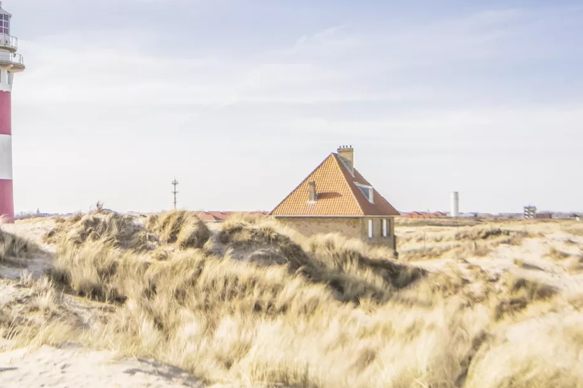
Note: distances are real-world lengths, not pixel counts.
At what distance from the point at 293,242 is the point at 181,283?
242 inches

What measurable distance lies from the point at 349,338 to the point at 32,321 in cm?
617

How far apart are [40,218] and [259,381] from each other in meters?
18.4

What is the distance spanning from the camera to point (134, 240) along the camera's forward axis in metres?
16.7

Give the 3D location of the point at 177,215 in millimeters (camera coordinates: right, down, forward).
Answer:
(-3701, 715, 17929)

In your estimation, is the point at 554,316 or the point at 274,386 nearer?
the point at 274,386

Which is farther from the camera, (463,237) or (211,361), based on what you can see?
(463,237)

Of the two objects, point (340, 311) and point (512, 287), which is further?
point (512, 287)

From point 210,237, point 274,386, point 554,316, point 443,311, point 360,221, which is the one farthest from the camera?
point 360,221

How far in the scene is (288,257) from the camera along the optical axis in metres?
17.3

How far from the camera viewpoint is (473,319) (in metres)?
9.52

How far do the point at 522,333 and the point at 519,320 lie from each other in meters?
7.36

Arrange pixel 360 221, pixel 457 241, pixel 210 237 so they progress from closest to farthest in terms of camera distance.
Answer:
pixel 210 237 → pixel 360 221 → pixel 457 241

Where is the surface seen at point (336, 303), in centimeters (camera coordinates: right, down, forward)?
(106, 264, 1345)

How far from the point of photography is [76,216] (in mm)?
17933

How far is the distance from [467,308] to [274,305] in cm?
533

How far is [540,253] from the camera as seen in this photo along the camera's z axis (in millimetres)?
24334

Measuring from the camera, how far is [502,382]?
4.89 metres

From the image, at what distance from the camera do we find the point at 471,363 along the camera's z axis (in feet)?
19.4

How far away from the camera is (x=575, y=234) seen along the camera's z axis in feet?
102

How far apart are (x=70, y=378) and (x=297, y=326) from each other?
4077 millimetres

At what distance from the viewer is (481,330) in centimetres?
798

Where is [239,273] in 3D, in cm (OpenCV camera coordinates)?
(-130, 198, 1380)
